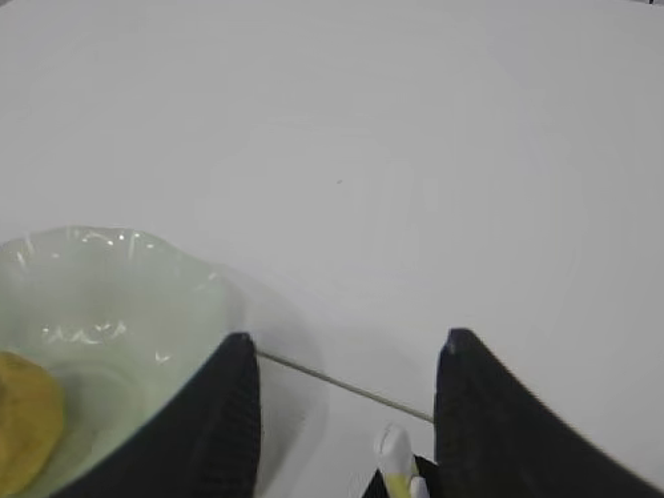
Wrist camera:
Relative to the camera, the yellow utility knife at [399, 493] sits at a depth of 22.9 cm.
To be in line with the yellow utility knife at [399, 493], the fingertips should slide 2.1 cm to the right.
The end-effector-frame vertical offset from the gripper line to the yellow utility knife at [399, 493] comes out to 11.1 cm down.
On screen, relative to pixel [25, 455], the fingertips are higher.
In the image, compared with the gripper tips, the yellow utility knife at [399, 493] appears lower.
